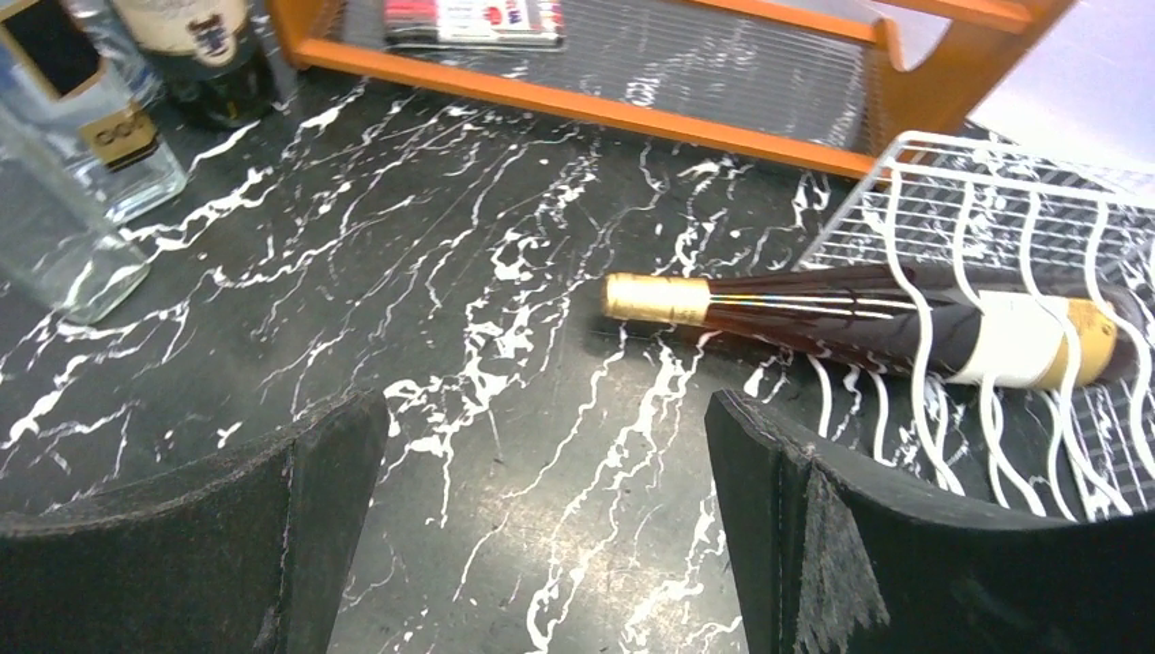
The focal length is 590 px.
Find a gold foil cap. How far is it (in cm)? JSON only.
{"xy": [651, 299], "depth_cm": 35.9}
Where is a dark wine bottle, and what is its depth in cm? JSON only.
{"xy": [194, 34], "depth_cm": 35.7}
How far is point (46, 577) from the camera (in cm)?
5.1
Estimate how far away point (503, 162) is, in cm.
44.5
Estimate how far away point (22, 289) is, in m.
0.351
